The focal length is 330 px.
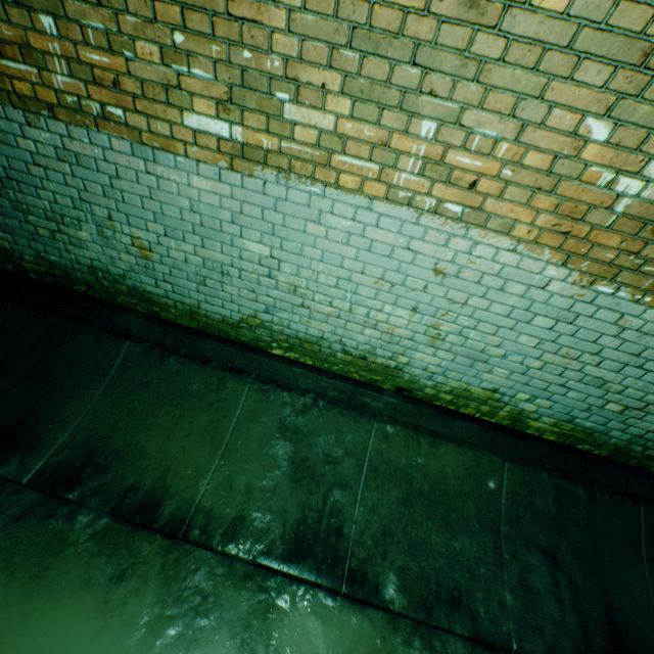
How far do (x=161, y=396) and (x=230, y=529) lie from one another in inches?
51.8

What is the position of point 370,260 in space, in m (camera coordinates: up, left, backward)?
(0.47, -0.31, -2.31)

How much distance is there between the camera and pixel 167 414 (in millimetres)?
2969

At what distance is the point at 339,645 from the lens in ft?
7.32

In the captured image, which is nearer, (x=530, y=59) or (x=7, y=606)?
(x=530, y=59)

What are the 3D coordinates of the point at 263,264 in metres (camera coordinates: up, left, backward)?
(0.49, 0.50, -2.54)

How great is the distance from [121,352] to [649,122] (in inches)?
158

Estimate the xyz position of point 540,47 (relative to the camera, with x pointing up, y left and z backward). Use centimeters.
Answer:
(121, -92, -141)

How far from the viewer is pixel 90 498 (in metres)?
2.47

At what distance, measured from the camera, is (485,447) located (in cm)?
311

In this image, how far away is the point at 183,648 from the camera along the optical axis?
81.7 inches

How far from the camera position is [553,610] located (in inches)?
98.8

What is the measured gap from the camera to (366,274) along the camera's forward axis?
2391mm

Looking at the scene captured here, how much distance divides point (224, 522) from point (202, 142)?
271 centimetres

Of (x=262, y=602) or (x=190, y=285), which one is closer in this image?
(x=262, y=602)

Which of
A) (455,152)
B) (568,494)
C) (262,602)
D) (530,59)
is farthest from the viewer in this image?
(568,494)

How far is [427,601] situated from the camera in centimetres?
241

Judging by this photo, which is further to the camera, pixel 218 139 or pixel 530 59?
pixel 218 139

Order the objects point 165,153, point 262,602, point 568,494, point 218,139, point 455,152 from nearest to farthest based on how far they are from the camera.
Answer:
point 455,152
point 218,139
point 165,153
point 262,602
point 568,494

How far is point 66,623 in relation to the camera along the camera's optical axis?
2.05 m

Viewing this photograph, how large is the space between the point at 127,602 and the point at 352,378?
2.26 m

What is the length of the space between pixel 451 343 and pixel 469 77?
1.72m

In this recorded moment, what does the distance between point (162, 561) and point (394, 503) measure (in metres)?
1.84
